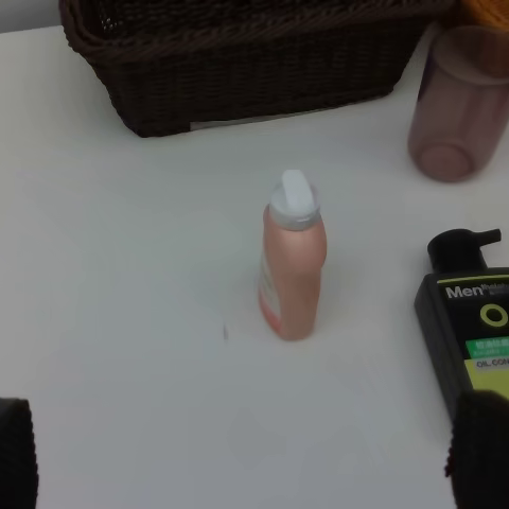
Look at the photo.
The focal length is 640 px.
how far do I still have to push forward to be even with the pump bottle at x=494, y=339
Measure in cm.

Roughly 21.9cm.

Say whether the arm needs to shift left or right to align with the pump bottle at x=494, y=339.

Right.

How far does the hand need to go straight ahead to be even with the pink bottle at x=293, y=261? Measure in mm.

Roughly 223mm.

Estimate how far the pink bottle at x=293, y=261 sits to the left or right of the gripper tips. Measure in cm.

3.6cm right.

